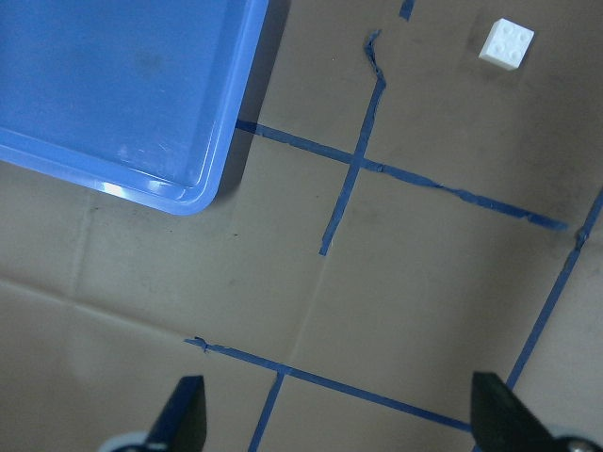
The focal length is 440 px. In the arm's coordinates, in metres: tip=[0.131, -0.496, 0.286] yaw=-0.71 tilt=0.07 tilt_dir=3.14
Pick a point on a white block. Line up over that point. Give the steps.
White block: pixel (507, 41)
Spot straight below the gripper: (330, 238)
Error right in the picture: about 0.155 m
Error up in the picture: about 0.178 m
Picture right, in the arm's axes = (cos(yaw), sin(yaw)) = (cos(-0.71), sin(-0.71)) = (0.758, -0.652)
Picture up, in the arm's axes = (-sin(yaw), cos(yaw)) = (0.652, 0.758)
Move = error right * picture right + error up * picture up = 0.155 * (0.758, -0.652) + 0.178 * (0.652, 0.758) = (0.234, 0.034) m
Target = tip + move = (0.131, -0.496) + (0.234, 0.034) = (0.365, -0.462) m
Distance to move = sqrt(0.234^2 + 0.034^2) = 0.236 m
Already lined up (within 0.02 m)? 0.236 >= 0.02, so no
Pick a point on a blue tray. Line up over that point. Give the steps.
Blue tray: pixel (122, 91)
Spot straight below the gripper: (330, 238)
Error right in the picture: about -0.201 m
Error up in the picture: about 0.151 m
Picture right, in the arm's axes = (cos(yaw), sin(yaw)) = (cos(-0.71), sin(-0.71)) = (0.758, -0.652)
Picture up, in the arm's axes = (-sin(yaw), cos(yaw)) = (0.652, 0.758)
Move = error right * picture right + error up * picture up = -0.201 * (0.758, -0.652) + 0.151 * (0.652, 0.758) = (-0.054, 0.246) m
Target = tip + move = (0.131, -0.496) + (-0.054, 0.246) = (0.077, -0.250) m
Distance to move = sqrt((-0.054)^2 + 0.246^2) = 0.252 m
Already lined up (within 0.02 m)? 0.252 >= 0.02, so no
